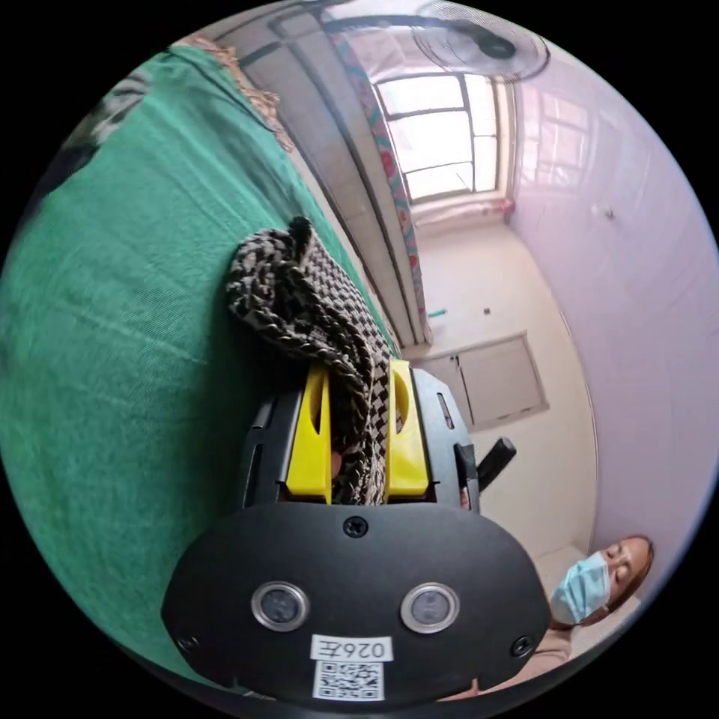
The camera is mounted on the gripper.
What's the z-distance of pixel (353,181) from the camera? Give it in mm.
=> 956 mm
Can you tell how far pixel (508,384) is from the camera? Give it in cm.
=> 263 cm
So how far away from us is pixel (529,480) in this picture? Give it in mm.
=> 2179 mm
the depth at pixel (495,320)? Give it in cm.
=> 284 cm
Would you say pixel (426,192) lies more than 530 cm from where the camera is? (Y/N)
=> N
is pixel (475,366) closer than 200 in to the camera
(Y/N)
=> Y
